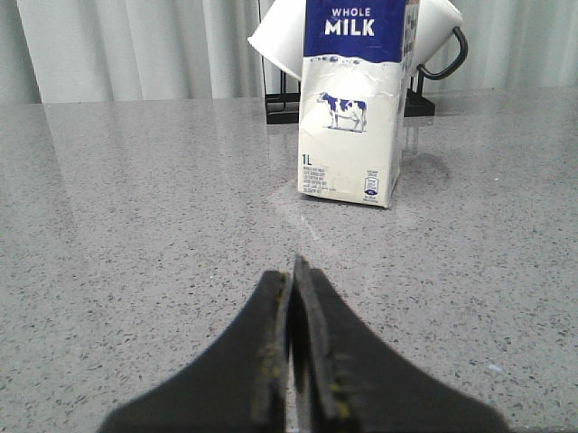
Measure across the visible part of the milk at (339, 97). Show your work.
Actual size ≈ 7.4 cm
Endpoints: (301, 94), (404, 104)
Apparent size = sqrt((404 - 301)^2 + (104 - 94)^2) = 103 px
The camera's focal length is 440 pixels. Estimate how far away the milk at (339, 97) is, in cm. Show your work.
Distance = focal length * actual size / apparent size = 440 * 7.4 / 103 = 31.6 cm
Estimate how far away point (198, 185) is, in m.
0.40
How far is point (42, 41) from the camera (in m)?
0.71
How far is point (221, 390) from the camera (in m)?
0.07
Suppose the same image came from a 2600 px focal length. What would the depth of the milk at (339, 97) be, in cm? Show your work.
Distance = focal length * actual size / apparent size = 2600 * 7.4 / 103 = 186.8 cm
